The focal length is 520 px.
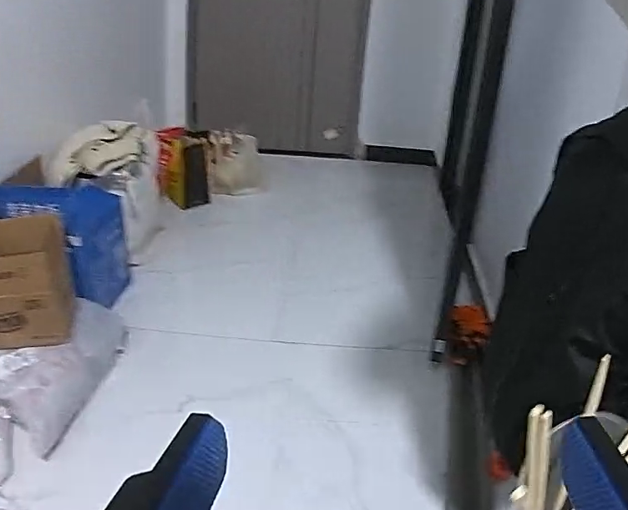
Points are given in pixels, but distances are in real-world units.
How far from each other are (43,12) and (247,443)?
1.28m

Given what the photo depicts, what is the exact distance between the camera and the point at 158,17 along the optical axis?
207.7cm

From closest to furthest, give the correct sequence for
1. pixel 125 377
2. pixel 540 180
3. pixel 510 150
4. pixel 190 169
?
pixel 540 180 < pixel 125 377 < pixel 510 150 < pixel 190 169

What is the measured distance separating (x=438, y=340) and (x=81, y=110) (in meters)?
1.34

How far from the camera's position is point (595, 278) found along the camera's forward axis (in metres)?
0.43

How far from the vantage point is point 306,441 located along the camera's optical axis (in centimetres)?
98.5

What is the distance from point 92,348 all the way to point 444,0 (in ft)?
6.53

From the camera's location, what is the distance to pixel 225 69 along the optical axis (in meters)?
2.38

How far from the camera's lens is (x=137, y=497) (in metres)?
0.08

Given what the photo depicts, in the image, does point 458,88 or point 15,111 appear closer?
point 15,111

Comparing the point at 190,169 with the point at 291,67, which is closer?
the point at 190,169

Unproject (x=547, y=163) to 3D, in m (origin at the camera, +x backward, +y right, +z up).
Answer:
(-0.970, 0.472, 0.196)

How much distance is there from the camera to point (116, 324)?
1.19m

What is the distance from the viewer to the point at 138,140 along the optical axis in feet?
4.43

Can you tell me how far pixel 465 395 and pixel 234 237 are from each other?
948 millimetres

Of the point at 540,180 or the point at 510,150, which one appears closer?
the point at 540,180

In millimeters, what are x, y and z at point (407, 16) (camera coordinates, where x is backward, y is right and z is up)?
(-2144, 389, 1094)

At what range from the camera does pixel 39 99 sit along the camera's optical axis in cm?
130.3

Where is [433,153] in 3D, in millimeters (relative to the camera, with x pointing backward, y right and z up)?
(-2445, 572, 504)

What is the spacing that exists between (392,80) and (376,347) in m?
1.51

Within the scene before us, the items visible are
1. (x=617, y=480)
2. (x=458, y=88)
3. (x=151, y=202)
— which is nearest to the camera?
(x=617, y=480)

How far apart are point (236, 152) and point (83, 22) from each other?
79.8 centimetres

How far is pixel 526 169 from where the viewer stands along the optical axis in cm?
109.9
